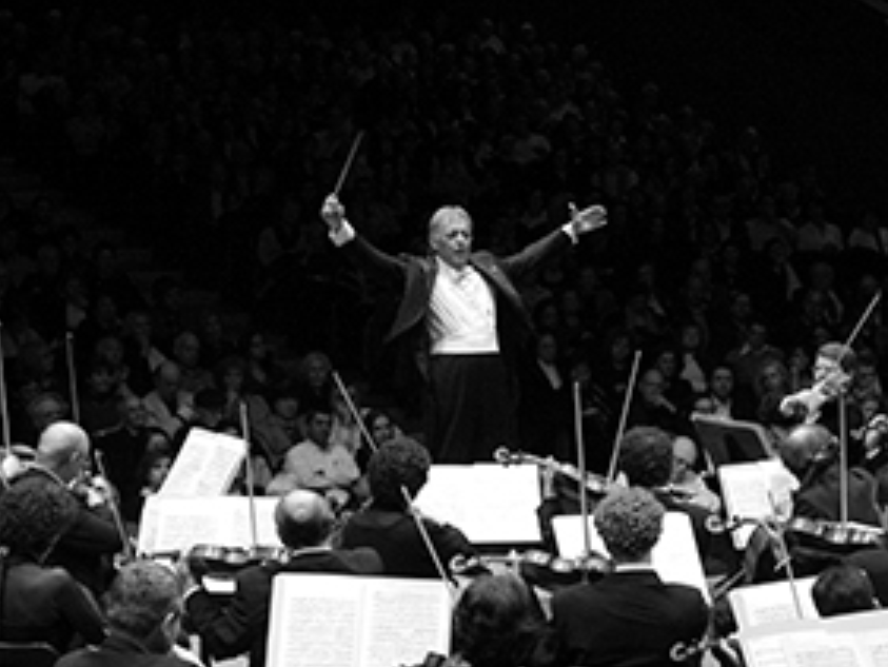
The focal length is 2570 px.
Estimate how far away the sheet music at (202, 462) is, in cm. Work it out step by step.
Edges: (156, 495), (248, 442)
Physical size: about 38.4 cm
Size in pixels = sqrt((248 - 156)^2 + (495 - 442)^2) = 106 px
Depth = focal length * physical size / size in pixels = 2570 * 38.4 / 106 = 931.0 cm
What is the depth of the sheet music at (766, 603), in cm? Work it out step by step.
Edges: (731, 611), (811, 597)
Physical size: about 23.3 cm
Size in pixels = sqrt((811 - 731)^2 + (611 - 597)^2) = 81 px
Depth = focal length * physical size / size in pixels = 2570 * 23.3 / 81 = 739.3 cm
